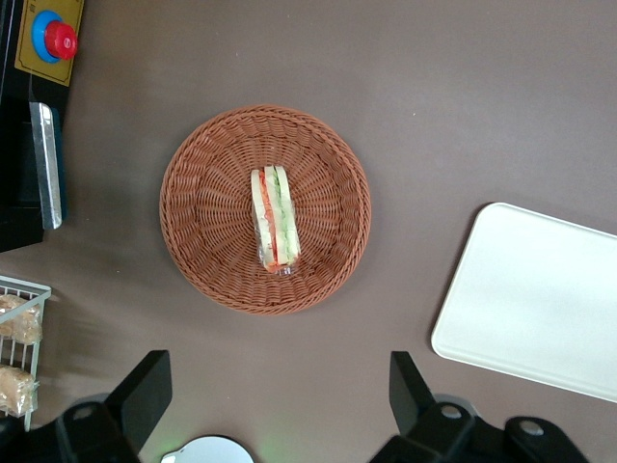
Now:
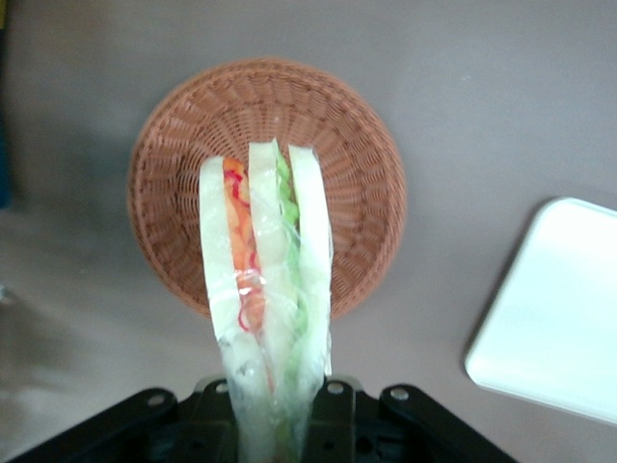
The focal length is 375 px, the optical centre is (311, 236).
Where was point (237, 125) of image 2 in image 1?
[243, 153]
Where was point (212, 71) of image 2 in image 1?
[225, 114]
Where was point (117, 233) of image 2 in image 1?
[146, 240]
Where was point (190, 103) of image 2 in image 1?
[208, 138]
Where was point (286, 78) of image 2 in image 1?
[279, 119]
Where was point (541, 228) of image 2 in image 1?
[480, 226]
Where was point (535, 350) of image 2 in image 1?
[485, 327]
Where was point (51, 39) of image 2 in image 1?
[103, 93]
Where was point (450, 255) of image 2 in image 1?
[412, 250]
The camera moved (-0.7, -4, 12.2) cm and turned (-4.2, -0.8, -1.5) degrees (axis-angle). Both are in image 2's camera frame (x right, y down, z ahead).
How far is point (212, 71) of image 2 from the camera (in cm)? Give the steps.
In image 1: (225, 114)
Lens distortion: small
Without the rotation = (225, 114) rotated by (4.2, 0.8, 1.5) degrees = (232, 81)
Parallax in x = 232 - 212 = 20 px
Pixels from centre = 232 - 311 = -79 px
Depth = (focal length · move right - pixels from centre · move ahead) / parallax = (375 · (-0.7) - (-79) · 12.2) / 20 = (-262.5 - (-963.8)) / 20 = 701.3 / 20 = 35.1 cm
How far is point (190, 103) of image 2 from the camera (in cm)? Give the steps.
In image 1: (208, 138)
Lens distortion: small
Without the rotation = (208, 138) rotated by (4.2, 0.8, 1.5) degrees = (214, 106)
Parallax in x = 214 - 190 = 24 px
Pixels from centre = 214 - 311 = -97 px
Depth = (focal length · move right - pixels from centre · move ahead) / parallax = (375 · (-0.7) - (-97) · 12.2) / 24 = (-262.5 - (-1183.4)) / 24 = 920.9 / 24 = 38.4 cm
